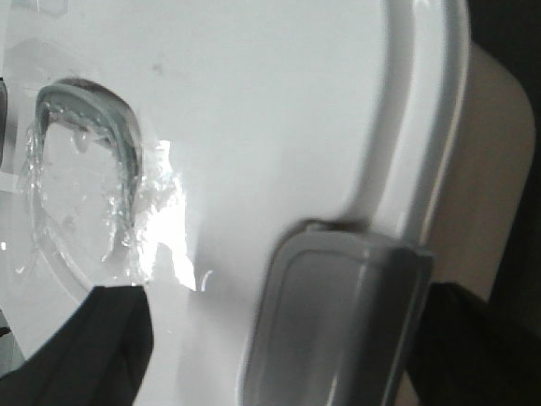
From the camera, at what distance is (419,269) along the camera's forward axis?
3.82 inches

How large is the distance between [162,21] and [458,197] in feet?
0.36

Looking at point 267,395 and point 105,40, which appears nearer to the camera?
point 267,395

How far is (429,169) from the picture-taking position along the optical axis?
9.3 cm

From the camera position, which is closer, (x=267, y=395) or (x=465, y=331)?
(x=465, y=331)

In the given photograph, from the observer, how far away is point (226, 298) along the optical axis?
0.13 metres

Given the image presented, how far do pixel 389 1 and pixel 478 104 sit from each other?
0.05 metres

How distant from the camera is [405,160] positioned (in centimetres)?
9.5

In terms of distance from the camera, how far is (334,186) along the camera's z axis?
10.1 centimetres

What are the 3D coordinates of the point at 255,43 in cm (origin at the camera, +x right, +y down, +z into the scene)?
(-0.4, -4.2, 12.2)

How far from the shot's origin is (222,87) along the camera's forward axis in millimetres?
132

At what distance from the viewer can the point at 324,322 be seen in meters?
0.10

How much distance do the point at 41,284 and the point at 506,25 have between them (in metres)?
0.26

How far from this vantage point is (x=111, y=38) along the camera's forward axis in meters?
0.19

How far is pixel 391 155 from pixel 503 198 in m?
0.09

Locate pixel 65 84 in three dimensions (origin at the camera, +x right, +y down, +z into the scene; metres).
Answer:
(-0.099, -0.057, 0.226)

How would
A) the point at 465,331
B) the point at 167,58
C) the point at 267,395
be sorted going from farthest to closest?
the point at 167,58, the point at 267,395, the point at 465,331

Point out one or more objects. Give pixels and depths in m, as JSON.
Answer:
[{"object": "grey latch", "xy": [336, 329], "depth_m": 0.097}]
